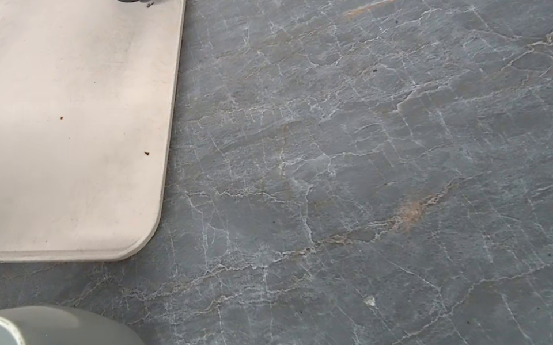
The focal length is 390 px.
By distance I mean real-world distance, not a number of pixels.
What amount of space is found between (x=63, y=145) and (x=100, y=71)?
0.078 m

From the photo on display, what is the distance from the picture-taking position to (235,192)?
281 mm

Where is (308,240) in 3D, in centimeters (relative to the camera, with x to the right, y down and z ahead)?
(1.8, 4.1, 26.2)

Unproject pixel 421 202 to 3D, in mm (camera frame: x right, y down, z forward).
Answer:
(85, 18, 267)

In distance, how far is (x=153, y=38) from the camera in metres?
0.356

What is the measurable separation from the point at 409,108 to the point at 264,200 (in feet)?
0.384

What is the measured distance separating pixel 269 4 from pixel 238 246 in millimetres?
213

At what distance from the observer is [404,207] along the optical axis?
0.875 ft

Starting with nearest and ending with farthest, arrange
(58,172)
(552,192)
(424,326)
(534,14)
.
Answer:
(424,326) < (552,192) < (58,172) < (534,14)

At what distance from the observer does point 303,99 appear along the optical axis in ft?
1.019

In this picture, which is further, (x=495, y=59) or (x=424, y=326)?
(x=495, y=59)

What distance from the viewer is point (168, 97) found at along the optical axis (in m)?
0.322

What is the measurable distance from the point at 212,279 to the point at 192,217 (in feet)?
0.147

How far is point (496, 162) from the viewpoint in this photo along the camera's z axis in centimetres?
27.5

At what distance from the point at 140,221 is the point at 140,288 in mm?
45

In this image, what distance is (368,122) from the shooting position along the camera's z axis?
0.296 meters

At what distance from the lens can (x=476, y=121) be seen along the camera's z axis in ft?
0.949

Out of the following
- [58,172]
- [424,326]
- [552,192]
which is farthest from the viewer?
[58,172]

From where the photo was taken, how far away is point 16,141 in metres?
0.320

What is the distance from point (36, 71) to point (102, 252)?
21.4cm

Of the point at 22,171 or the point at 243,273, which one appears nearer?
the point at 243,273

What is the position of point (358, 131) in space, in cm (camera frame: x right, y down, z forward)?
(5.4, -2.7, 29.4)

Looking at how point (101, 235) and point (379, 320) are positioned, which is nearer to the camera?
point (379, 320)
